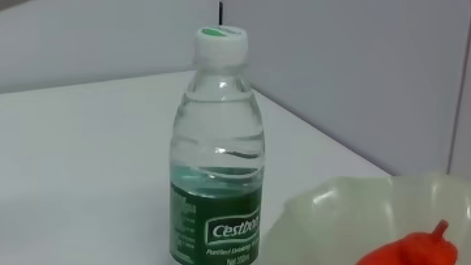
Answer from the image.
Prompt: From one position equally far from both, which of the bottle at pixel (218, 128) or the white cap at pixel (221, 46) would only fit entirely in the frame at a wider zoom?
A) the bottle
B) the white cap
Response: A)

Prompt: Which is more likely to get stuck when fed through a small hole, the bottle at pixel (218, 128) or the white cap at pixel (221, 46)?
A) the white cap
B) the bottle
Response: B)

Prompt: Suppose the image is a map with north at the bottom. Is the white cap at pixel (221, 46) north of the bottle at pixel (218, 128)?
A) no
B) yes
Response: A)

